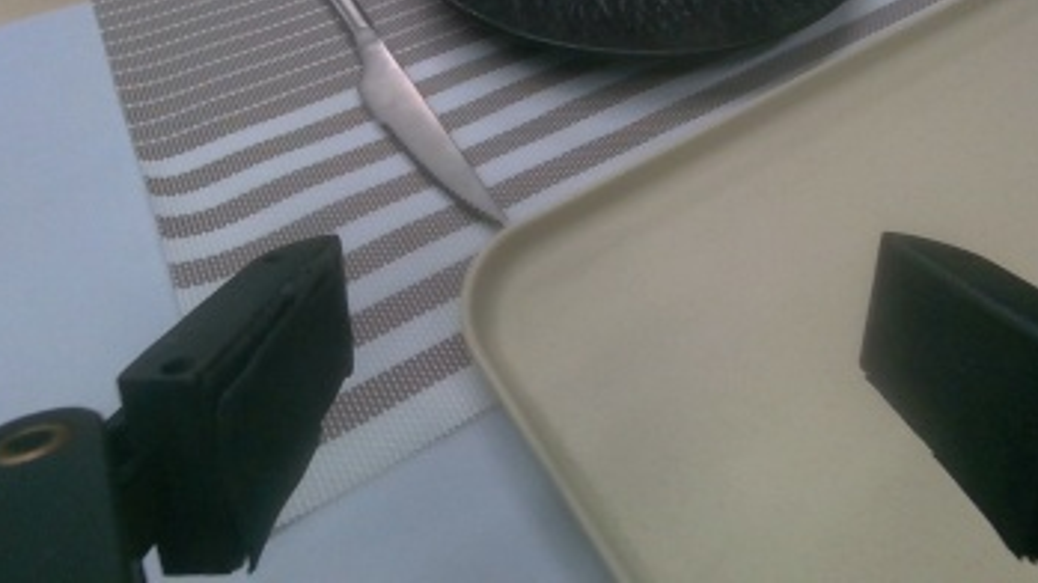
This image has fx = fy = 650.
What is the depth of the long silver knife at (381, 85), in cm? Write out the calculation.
Actual span ≈ 2.0 cm
Edge pixels: (364, 98), (403, 71)
Span in the image = √((403 - 364)² + (98 - 71)²) = 47 px
Depth = focal length · actual span / span in the image = 650 · 2.0 / 47 = 27.7 cm
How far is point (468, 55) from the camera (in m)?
0.273
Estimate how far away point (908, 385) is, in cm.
8.6
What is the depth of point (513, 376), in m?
0.181
